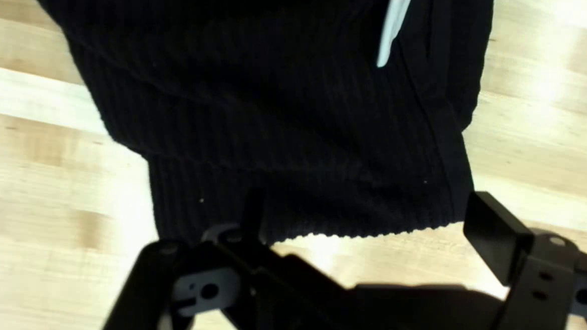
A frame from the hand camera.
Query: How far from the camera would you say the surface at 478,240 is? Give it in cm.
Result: Around 15 centimeters.
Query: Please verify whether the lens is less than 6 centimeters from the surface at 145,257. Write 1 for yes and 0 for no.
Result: 0
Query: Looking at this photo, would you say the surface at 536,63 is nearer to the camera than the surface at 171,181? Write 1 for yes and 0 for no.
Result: 0
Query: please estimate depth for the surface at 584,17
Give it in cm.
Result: 23 centimeters, roughly.
